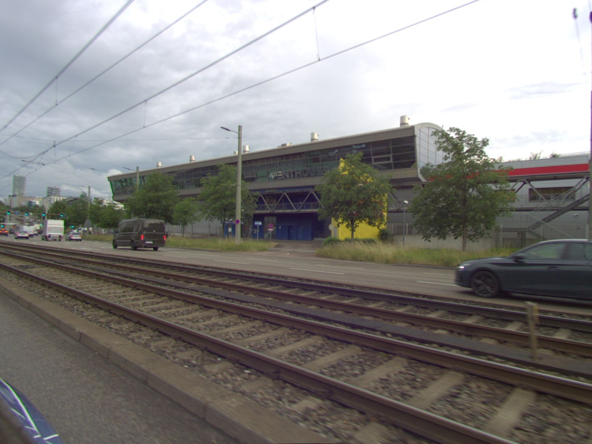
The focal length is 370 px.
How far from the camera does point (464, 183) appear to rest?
21.3 meters

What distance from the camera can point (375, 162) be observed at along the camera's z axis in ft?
168

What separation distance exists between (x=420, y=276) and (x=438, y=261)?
20.3 feet

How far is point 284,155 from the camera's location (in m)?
61.7

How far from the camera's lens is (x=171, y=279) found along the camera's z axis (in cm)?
1138

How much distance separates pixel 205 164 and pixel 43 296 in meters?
69.8

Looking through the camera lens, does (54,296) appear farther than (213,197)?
No

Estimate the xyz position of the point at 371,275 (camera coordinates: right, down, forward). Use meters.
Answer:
(2.78, 1.90, 13.45)

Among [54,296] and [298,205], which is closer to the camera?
[54,296]

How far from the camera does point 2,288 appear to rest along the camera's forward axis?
8.98 meters

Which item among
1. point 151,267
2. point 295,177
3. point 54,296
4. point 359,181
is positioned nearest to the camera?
point 54,296

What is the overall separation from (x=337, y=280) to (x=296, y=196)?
50.9 meters

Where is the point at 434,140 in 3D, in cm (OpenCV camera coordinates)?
(908, -516, 2366)

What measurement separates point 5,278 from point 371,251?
56.6 ft

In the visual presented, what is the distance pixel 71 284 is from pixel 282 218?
5347 centimetres

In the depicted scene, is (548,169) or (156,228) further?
(548,169)

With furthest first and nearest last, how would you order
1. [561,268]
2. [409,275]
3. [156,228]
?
[156,228] → [409,275] → [561,268]

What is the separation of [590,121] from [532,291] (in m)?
13.3

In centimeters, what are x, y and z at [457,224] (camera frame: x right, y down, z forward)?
(992, 12, 2219)

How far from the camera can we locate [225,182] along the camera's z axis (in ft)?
127

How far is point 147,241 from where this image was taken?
28.9m

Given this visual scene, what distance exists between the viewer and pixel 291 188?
62.6 metres

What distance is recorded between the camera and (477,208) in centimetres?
2060
